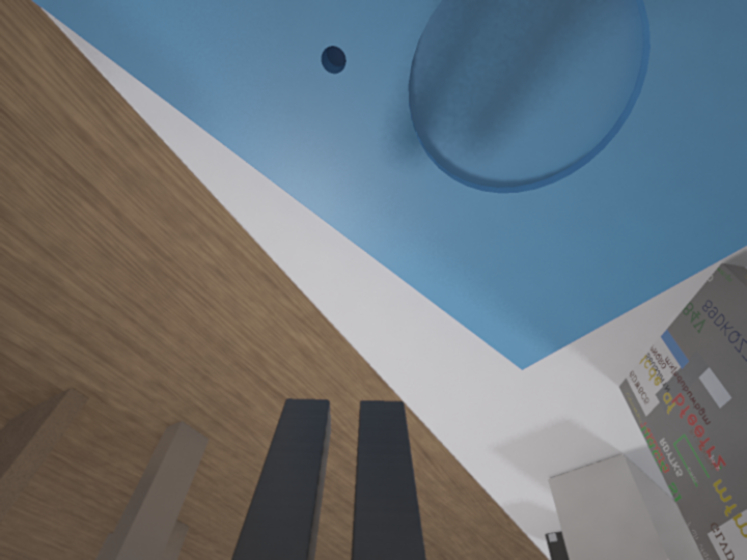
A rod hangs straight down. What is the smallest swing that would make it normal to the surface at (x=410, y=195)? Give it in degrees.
0
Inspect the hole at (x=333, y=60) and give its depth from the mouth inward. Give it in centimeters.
0.9
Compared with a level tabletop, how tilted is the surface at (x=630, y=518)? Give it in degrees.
90
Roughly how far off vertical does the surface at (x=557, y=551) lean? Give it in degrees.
0
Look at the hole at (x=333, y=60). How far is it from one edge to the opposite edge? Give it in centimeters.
0.6
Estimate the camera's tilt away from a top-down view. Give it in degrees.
38
